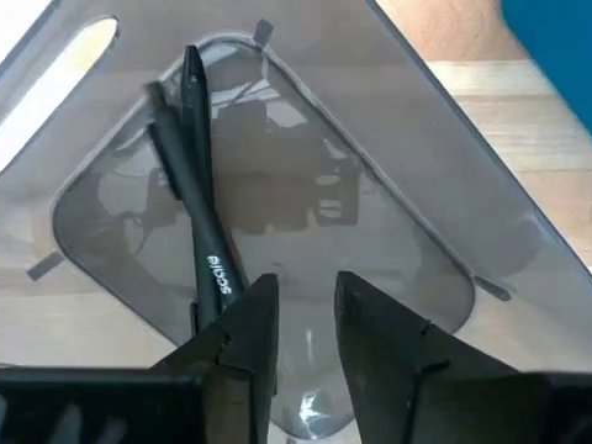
What's the straight distance from point (387,117) over to point (410,107) (centimeters)? Just the number. Answer: 1.0
How long would a straight line from point (119,104) to point (58,125) be (centimeters)? Just the number. Answer: 2.6
Give me the depth of point (119,104). Use centimeters. Just the number. Answer: 15.4
Any idea how far point (338,40) is from point (204,59) (centimeters)? Just the number. Answer: 5.4
Need to know the nearer one: point (58,125) or point (426,143). Answer: point (58,125)
So how far away from us is point (338,40) in this picture (centimeters)? Just the number. Answer: 16.1
Find the distance between point (410,107) and the camera. Use centimeters. Just the number. Answer: 17.2
Find the distance between point (204,59) and the camera. Use centimeters. Just the number. Answer: 15.5
